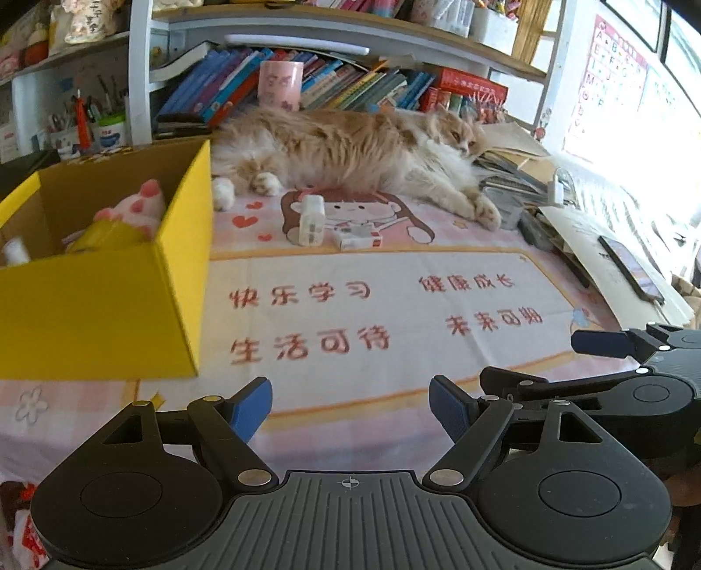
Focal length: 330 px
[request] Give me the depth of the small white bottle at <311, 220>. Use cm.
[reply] about 34.3 centimeters
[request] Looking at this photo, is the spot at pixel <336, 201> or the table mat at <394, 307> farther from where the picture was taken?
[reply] the spot at pixel <336, 201>
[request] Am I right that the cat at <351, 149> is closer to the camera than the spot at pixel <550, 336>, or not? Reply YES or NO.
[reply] NO
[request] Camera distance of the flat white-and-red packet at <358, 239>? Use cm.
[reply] about 36.5 centimeters
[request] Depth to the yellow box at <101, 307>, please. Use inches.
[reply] about 6.0 inches
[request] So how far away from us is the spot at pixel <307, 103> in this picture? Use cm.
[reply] about 61.6 centimeters
